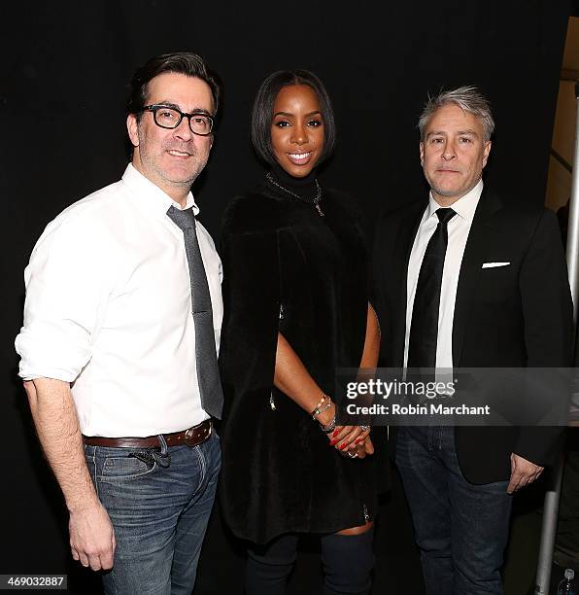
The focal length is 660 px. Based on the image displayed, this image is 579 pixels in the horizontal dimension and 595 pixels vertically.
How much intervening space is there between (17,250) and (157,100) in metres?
0.83

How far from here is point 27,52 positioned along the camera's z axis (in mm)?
2111

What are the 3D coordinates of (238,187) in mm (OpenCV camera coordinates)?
(-181, -392, 2348)

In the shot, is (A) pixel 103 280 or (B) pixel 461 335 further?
(B) pixel 461 335

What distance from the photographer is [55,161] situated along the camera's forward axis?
2182 mm

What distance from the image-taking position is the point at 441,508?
2.20 m

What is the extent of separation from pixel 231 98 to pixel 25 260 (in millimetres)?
888

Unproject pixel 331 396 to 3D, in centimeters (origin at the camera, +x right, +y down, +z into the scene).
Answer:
(12, 29, 194)

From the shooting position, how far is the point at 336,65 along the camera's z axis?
236 centimetres

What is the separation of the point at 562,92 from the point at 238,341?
11.0 feet

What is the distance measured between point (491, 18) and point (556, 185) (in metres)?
2.12

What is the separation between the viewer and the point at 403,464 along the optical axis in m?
2.18

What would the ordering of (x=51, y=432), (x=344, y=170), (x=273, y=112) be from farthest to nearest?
(x=344, y=170) → (x=273, y=112) → (x=51, y=432)

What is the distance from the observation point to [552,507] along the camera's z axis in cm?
227

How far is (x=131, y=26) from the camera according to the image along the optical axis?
7.12 ft

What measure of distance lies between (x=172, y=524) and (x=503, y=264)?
1179 millimetres

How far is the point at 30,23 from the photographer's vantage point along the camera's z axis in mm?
2102

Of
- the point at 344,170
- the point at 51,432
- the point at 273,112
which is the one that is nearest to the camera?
the point at 51,432

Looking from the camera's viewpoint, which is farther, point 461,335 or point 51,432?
point 461,335

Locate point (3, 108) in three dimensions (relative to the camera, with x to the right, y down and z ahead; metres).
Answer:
(-0.92, -0.61, 2.12)

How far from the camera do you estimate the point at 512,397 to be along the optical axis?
2.00 m

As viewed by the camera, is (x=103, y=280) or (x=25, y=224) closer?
(x=103, y=280)

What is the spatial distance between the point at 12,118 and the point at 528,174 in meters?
1.87
